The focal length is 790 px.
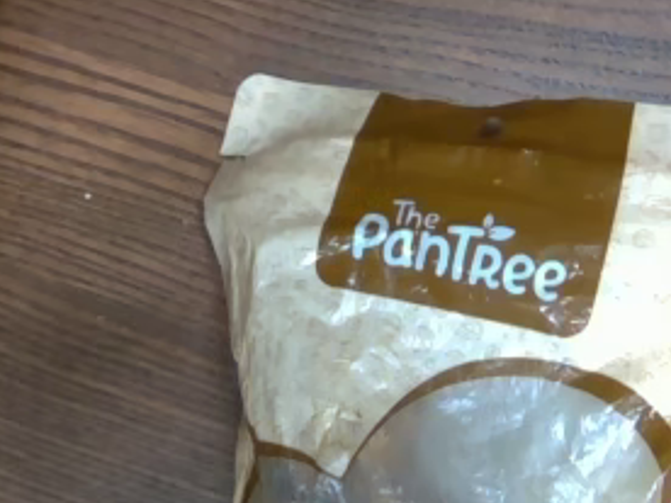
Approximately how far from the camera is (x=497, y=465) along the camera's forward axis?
193 millimetres

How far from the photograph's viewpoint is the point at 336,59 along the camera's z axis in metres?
0.250

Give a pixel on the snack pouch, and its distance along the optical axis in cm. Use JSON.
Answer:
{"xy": [519, 433], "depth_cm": 19.5}

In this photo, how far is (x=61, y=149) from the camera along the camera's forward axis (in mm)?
247

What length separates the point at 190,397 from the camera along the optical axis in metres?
0.247

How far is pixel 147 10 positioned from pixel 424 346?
0.137 meters

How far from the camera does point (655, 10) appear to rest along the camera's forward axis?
253mm

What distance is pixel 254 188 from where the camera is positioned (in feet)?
0.746

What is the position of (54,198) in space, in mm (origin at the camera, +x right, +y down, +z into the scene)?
(-90, -17, 247)

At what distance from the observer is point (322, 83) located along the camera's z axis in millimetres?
250

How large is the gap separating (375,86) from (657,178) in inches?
3.47

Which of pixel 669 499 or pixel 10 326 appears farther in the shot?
pixel 10 326

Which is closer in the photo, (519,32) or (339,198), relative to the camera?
(339,198)

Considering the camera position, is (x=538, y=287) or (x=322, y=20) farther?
(x=322, y=20)

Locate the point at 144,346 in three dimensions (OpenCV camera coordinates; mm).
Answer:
(-61, 30, 247)

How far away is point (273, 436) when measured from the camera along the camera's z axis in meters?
0.202

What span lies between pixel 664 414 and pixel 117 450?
6.27 inches

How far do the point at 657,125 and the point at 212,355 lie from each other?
14.1cm
